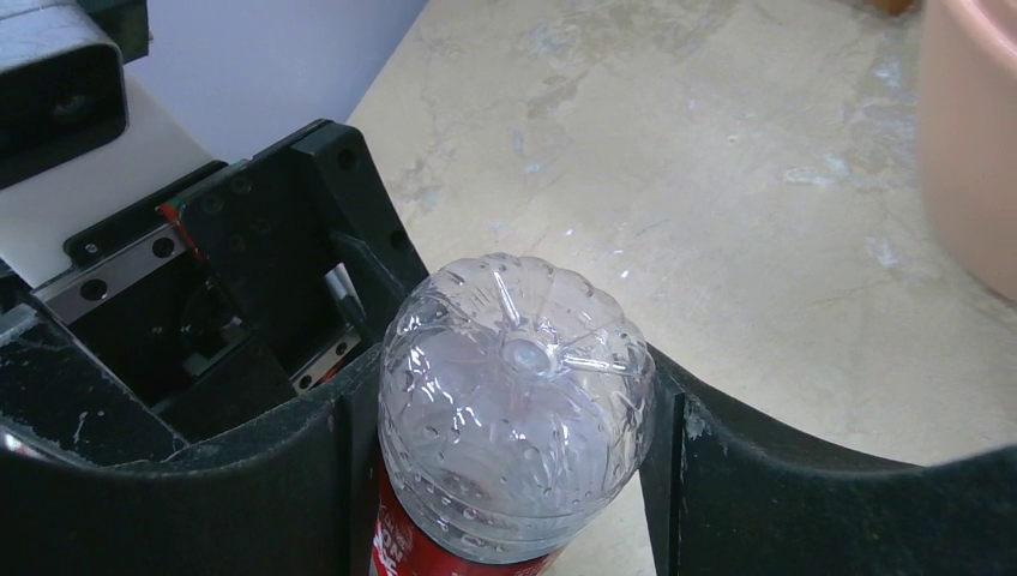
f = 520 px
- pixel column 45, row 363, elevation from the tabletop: 366 millimeters.
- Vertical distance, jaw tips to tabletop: 281 millimeters.
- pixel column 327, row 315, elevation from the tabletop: 285 millimeters.
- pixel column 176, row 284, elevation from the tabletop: 336 millimeters.
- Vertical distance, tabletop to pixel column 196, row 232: 339 millimeters.
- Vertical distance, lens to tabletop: 405 millimeters.
